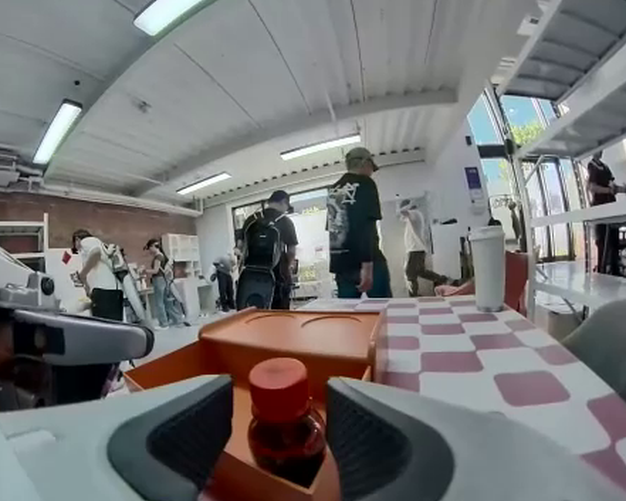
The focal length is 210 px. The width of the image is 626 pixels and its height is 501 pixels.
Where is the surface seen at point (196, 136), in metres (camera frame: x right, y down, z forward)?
(-1.639, -1.719, 2.704)

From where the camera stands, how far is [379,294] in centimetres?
131.2

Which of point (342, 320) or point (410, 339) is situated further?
point (410, 339)

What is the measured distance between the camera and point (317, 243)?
4.608 meters

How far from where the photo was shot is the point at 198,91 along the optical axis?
1907 mm

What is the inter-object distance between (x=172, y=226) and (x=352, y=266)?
4.910 metres

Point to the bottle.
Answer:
(284,417)

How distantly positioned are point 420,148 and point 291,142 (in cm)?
270.3

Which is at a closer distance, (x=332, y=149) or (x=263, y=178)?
(x=332, y=149)

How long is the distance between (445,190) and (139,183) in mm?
6216

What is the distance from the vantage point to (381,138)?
146.30 inches

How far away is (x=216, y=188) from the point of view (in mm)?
4444

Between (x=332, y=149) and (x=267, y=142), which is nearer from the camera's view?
(x=267, y=142)

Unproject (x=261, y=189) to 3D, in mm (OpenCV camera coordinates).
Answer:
(-1112, -1381, 4641)

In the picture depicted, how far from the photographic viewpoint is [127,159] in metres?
2.590

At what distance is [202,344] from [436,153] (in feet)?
15.765

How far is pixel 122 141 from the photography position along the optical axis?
215.4 centimetres

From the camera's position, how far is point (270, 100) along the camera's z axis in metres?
2.363
